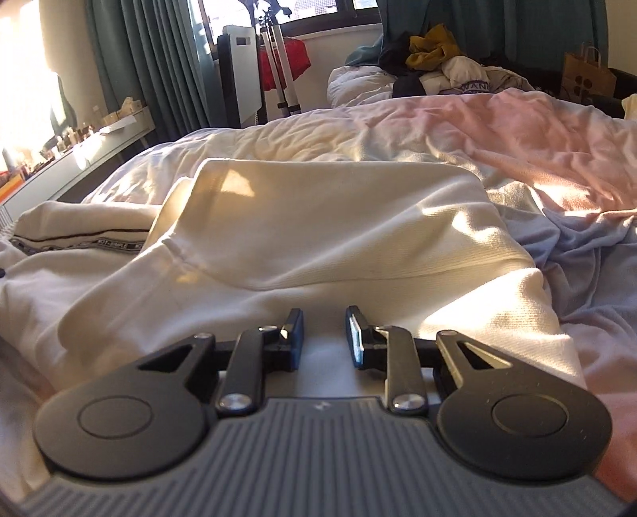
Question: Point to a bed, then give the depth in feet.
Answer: (538,131), 1ft

